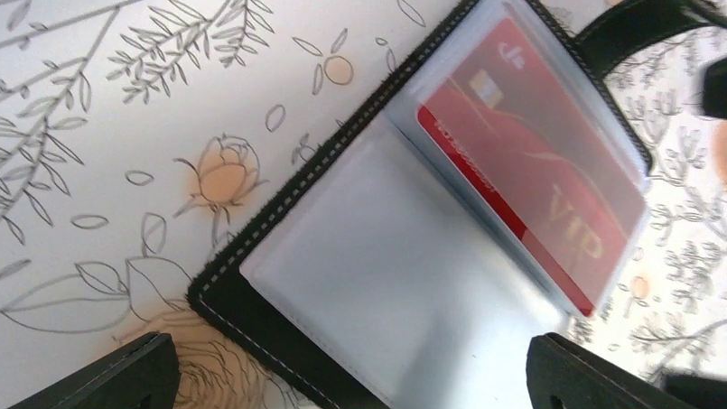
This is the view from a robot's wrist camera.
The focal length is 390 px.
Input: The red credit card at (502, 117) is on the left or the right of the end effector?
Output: Right.
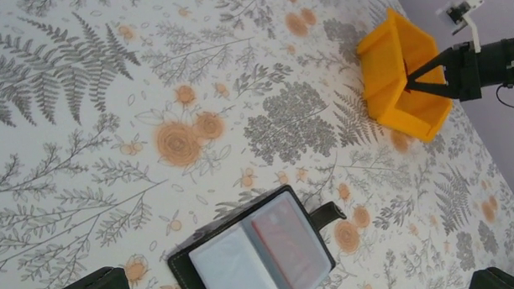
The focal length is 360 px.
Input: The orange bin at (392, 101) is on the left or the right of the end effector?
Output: Right.
